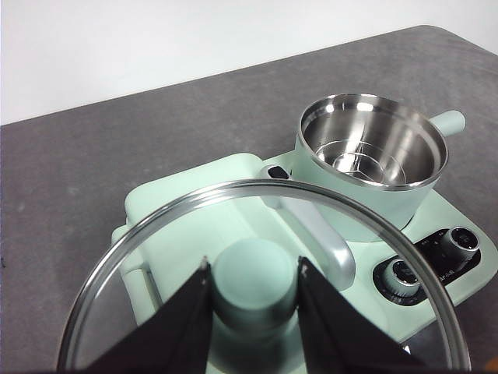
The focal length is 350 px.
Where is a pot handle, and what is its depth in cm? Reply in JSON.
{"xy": [450, 122], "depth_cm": 44.2}
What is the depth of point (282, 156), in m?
0.48
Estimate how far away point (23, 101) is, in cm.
57.0
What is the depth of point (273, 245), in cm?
12.4
